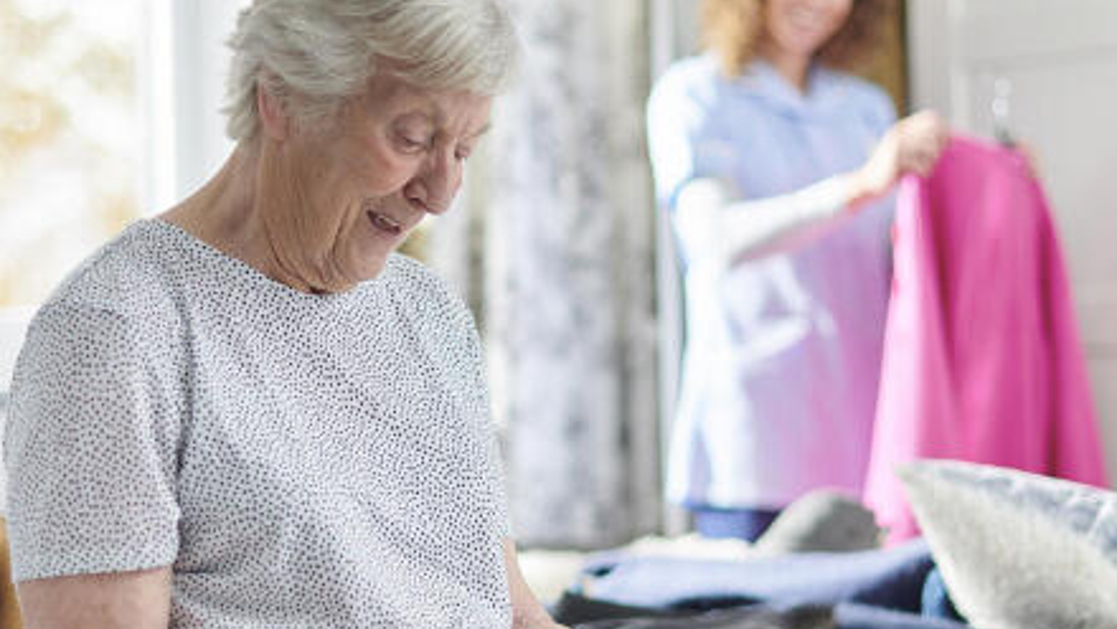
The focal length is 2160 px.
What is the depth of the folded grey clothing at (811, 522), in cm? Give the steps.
Edge pixels: (757, 539), (884, 539)
Actual size: about 17.7 cm
Apparent size = 884 - 757 = 127 px
Distance = focal length * actual size / apparent size = 2160 * 17.7 / 127 = 301.0 cm
